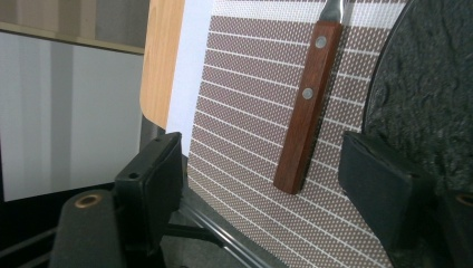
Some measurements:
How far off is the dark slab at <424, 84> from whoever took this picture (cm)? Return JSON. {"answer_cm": 9.2}
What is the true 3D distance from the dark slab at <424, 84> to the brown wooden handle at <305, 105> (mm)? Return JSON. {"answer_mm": 54}
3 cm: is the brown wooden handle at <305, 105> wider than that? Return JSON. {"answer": false}
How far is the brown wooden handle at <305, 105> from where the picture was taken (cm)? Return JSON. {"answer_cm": 13.4}
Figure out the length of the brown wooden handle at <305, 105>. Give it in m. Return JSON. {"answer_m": 0.096}
